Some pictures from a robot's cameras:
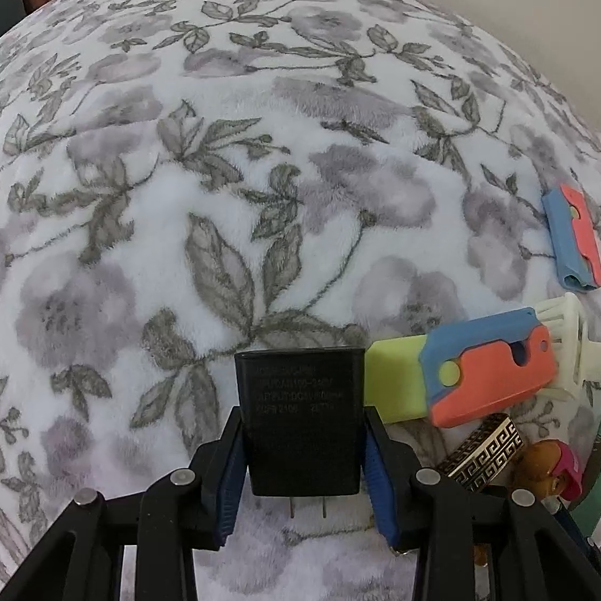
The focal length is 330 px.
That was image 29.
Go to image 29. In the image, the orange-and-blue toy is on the right.
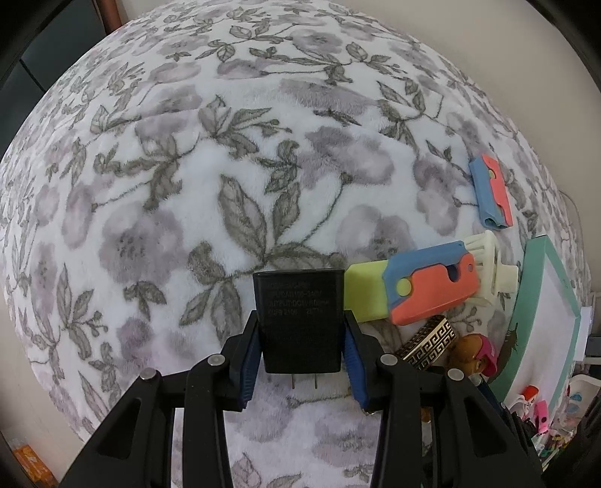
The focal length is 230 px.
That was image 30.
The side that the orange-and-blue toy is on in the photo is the right.
